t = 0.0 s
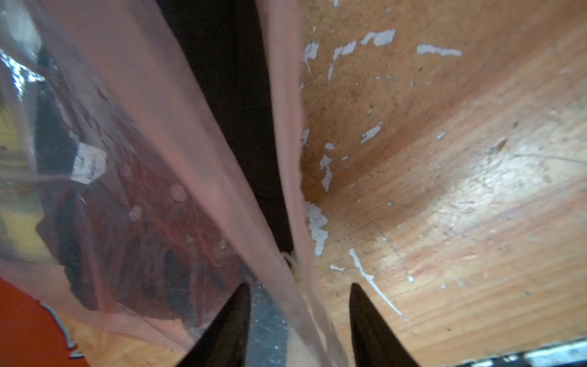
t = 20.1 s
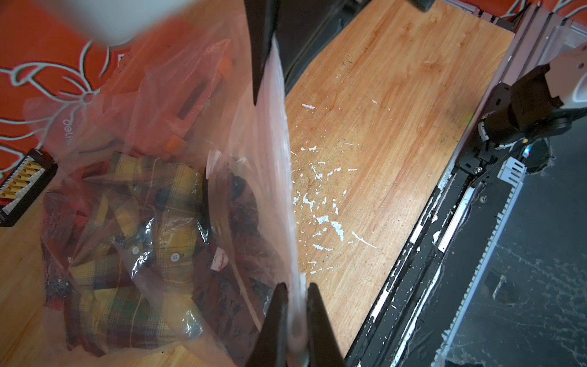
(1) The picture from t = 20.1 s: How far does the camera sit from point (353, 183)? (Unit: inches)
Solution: 16.0 inches
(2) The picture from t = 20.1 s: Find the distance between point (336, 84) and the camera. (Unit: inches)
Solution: 17.7 inches
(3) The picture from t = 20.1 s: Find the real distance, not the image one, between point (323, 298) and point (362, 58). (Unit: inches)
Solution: 18.5 inches
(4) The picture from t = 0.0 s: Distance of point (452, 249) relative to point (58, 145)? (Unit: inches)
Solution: 12.4 inches
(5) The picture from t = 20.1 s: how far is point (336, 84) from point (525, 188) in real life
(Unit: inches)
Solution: 16.0 inches
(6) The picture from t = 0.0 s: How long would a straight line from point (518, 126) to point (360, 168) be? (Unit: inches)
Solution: 2.8 inches
